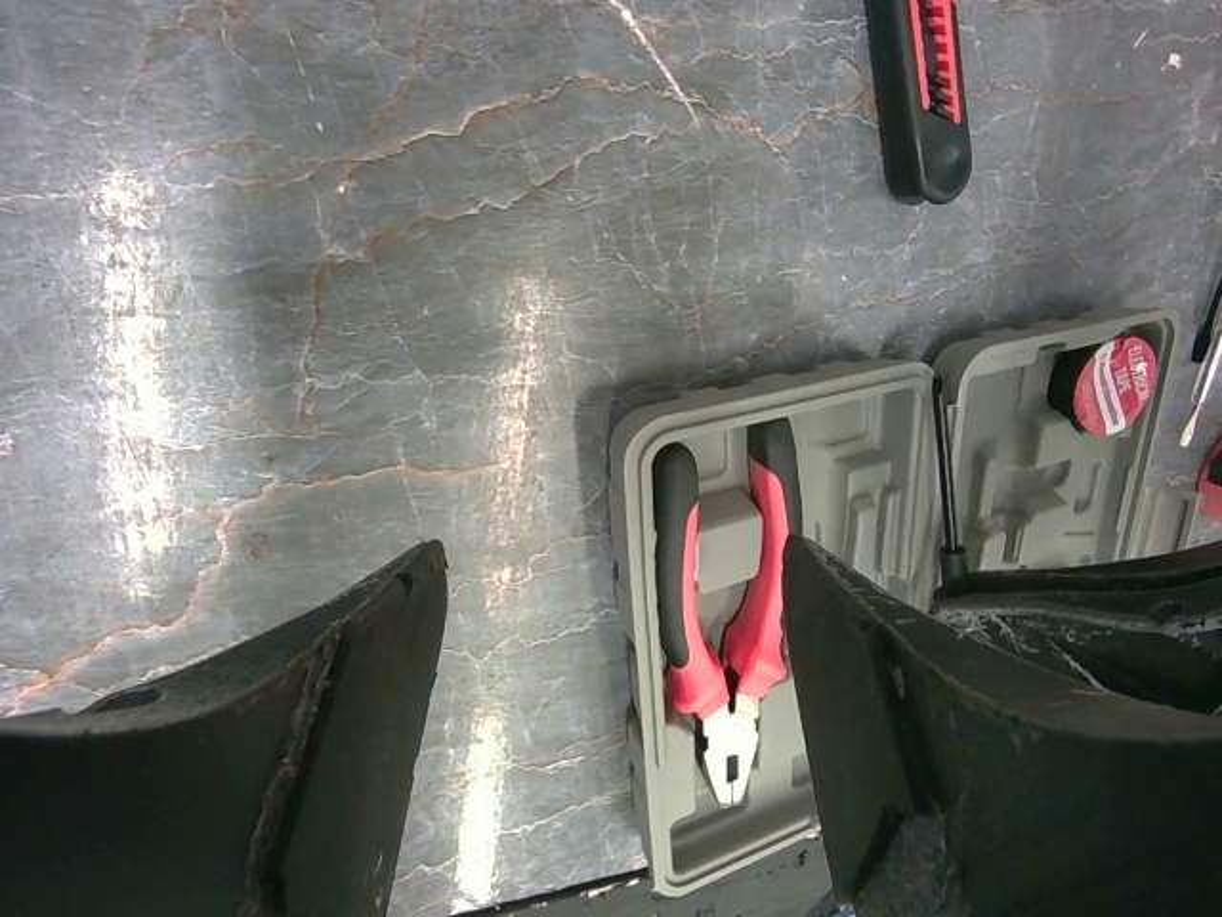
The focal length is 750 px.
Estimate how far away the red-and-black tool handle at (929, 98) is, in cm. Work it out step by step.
Real size: about 2.7 cm
Edge pixels: (876, 105), (965, 95)
Size in pixels = sqrt((965 - 876)^2 + (105 - 95)^2) = 90 px
Depth = focal length * real size / size in pixels = 750 * 2.7 / 90 = 22.5 cm
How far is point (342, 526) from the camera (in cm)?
21.7
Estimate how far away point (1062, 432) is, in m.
0.311
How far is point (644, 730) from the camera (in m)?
0.259
